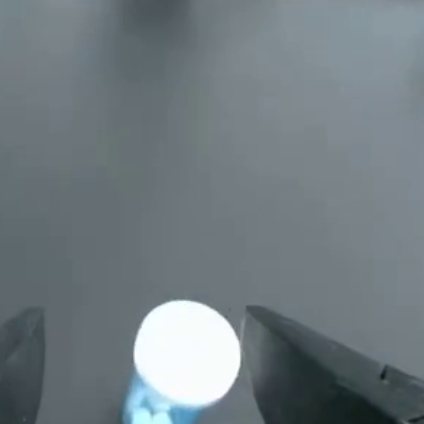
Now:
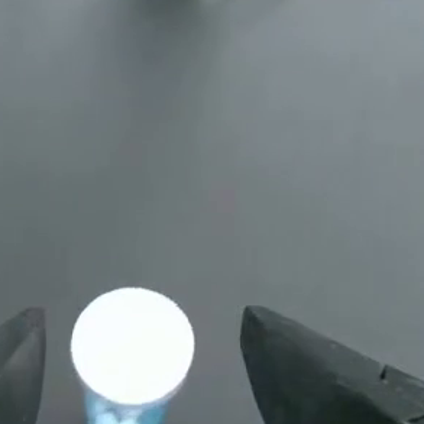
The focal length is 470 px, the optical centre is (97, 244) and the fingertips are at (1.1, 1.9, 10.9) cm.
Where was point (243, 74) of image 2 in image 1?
[236, 81]
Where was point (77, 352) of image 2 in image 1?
[141, 357]
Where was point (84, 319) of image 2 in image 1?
[145, 328]
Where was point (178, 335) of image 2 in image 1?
[225, 344]
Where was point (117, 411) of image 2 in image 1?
[151, 405]
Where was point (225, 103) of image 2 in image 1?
[220, 110]
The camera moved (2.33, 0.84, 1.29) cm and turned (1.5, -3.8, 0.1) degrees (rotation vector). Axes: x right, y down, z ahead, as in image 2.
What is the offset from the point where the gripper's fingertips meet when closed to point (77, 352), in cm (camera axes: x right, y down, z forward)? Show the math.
Match in image 1: (141, 357)
Lens distortion: small
Corrected for the turn = (141, 357) rotated by (-1.5, 3.8, -0.1) degrees = (173, 371)
Disparity in x = 173 - 77 = 96 px
Pixels from centre = 173 - 97 = 76 px
Depth = (focal length · move right - pixels from centre · move ahead) / disparity = (470 · 2.33 - 76 · 1.29) / 96 = (1095.1 - 98.04) / 96 = 997.06 / 96 = 10.4 cm
Right of the camera = (x - centre x) · depth / focal length = (77 - 97) · 10.4 / 470 = -0.4 cm
Down from the camera = (y - centre y) · depth / focal length = (352 - 244) · 10.4 / 470 = 2.4 cm
Offset = (right, down, depth) - fingertips = (-0.4, 2.4, 10.4) - (1.1, 1.9, 10.9) = (-1.5, 0.5, -0.5) cm
Would the fingertips close on that exact spot? yes
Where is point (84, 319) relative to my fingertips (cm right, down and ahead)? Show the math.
Match in image 1: (145, 328)
Lens distortion: small
Corrected for the turn = (145, 328) rotated by (-1.5, 3.8, -0.1) degrees = (177, 341)
Disparity in x = 177 - 84 = 93 px
Pixels from centre = 177 - 97 = 80 px
Depth = (focal length · move right - pixels from centre · move ahead) / disparity = (470 · 2.33 - 80 · 1.29) / 93 = (1095.1 - 103.2) / 93 = 991.9 / 93 = 10.7 cm
Right of the camera = (x - centre x) · depth / focal length = (84 - 97) · 10.7 / 470 = -0.3 cm
Down from the camera = (y - centre y) · depth / focal length = (319 - 244) · 10.7 / 470 = 1.7 cm
Offset = (right, down, depth) - fingertips = (-0.3, 1.7, 10.7) - (1.1, 1.9, 10.9) = (-1.4, -0.2, -0.2) cm
Would the fingertips close on that exact spot? yes
